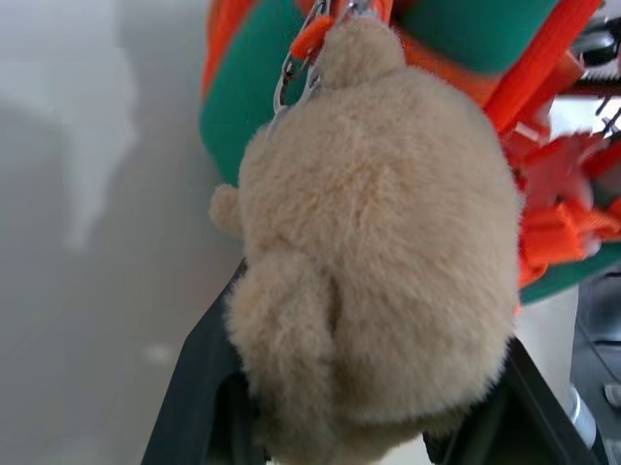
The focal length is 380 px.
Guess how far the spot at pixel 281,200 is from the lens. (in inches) I'd estimate 2.5 inches.
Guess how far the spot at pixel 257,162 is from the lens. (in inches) I'd estimate 2.8 inches.
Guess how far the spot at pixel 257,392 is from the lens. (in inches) I'd estimate 2.4 inches.
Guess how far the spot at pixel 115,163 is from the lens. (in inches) I'd estimate 5.3 inches.
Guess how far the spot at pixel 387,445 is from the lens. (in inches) I'd estimate 2.6 inches.
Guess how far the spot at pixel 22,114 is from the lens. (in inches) I'd estimate 4.9 inches.
